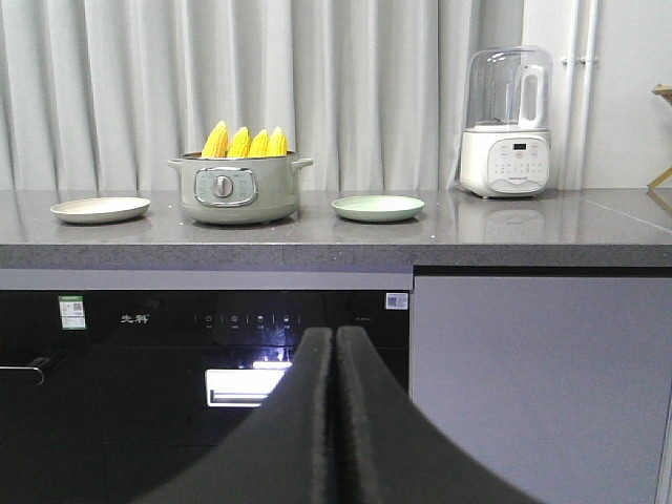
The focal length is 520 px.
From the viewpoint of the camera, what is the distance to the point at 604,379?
0.926 metres

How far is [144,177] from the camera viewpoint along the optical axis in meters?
1.537

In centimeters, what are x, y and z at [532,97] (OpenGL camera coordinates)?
(46.1, 33.1, -127.4)

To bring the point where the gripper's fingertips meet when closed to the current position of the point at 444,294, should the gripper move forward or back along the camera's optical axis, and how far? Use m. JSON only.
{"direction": "forward", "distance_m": 0.783}

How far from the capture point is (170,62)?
4.780ft

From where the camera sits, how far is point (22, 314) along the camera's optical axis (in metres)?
0.950

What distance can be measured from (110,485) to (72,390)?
0.213 m

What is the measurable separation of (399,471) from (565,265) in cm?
88.8

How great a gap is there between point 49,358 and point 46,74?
0.920 meters

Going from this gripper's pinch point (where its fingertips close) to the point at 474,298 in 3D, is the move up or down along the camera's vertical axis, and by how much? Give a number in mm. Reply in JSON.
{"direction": "down", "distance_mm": 81}

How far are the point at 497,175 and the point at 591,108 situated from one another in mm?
389

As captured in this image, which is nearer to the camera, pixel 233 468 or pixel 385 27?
pixel 233 468

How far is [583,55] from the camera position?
1383 mm

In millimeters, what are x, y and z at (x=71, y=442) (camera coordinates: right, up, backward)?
(-517, -400, -1005)

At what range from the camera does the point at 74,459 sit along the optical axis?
101.3cm

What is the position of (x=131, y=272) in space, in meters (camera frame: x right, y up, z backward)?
(-0.368, -0.067, -0.918)

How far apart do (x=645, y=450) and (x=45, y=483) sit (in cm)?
113.7

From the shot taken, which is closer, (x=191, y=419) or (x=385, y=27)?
(x=191, y=419)

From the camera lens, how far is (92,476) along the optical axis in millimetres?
1021

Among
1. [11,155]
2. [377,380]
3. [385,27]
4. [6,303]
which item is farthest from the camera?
[11,155]

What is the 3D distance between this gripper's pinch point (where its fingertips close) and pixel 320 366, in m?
0.025

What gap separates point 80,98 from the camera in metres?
1.476

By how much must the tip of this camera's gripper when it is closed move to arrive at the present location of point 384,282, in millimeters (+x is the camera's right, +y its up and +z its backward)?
(76, -55, -786)

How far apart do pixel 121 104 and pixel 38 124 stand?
254mm

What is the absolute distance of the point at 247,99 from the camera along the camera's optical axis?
1454 mm

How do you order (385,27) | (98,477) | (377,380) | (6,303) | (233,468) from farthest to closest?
1. (385,27)
2. (98,477)
3. (6,303)
4. (377,380)
5. (233,468)

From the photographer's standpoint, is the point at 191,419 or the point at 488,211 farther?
the point at 488,211
